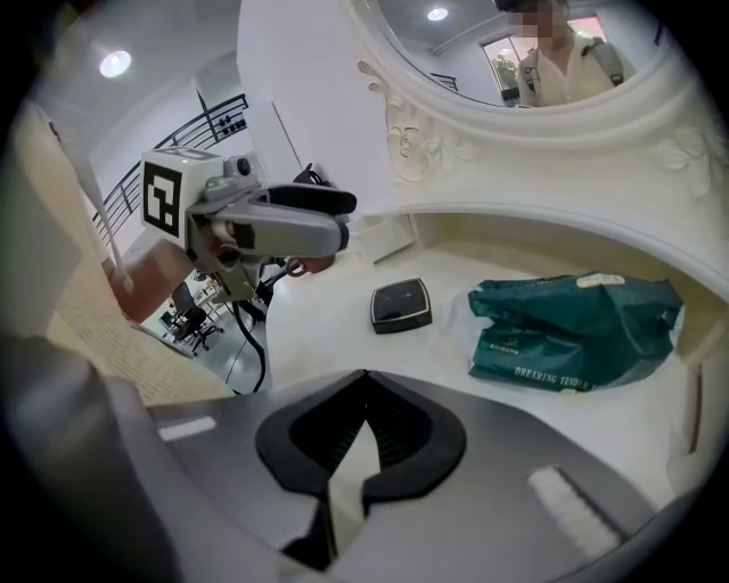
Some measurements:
How long would a straight line from point [448, 156] to the compact at pixel [401, 305] be? Tell me briefly. -> Straight line: 27.7 cm.
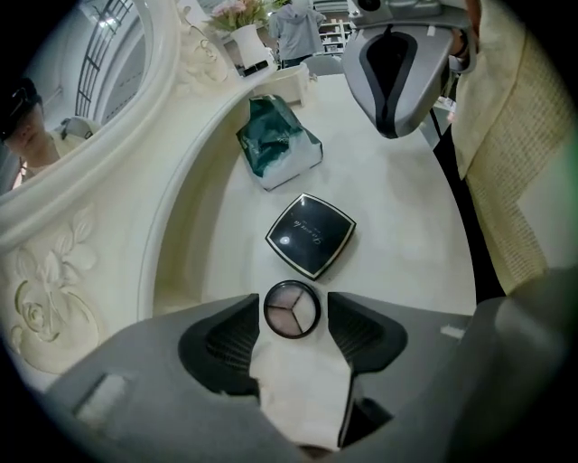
How long would a straight line from the small round eyeshadow compact at pixel [291, 310] to the black square compact at pixel [309, 234] be? Tell me briefly. -> Straight line: 6.5 cm.
